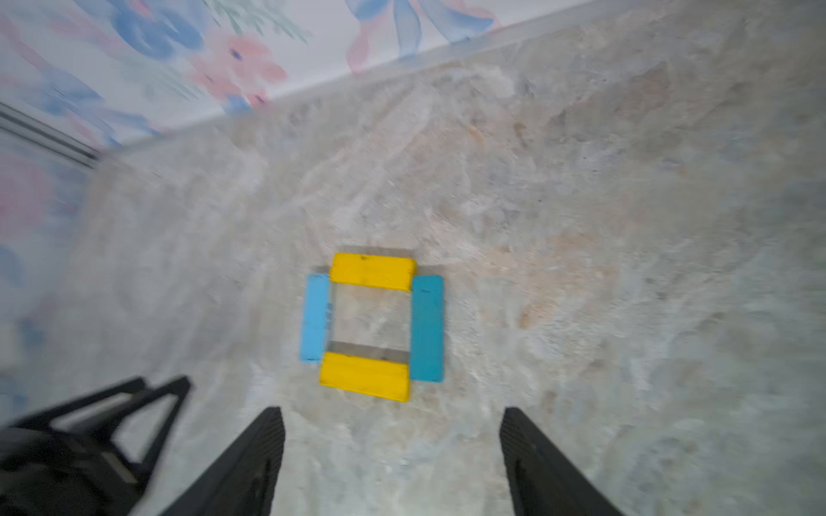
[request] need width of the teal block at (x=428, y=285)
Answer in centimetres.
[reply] 2.9 cm or so.
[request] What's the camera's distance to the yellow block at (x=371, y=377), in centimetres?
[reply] I'd estimate 27.2 cm.
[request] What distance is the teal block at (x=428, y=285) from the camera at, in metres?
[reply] Close to 0.276 m.
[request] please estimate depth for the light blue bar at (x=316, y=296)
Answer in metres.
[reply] That's 0.312 m.
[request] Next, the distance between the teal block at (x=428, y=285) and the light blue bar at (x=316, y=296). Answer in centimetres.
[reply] About 12.3 cm apart.
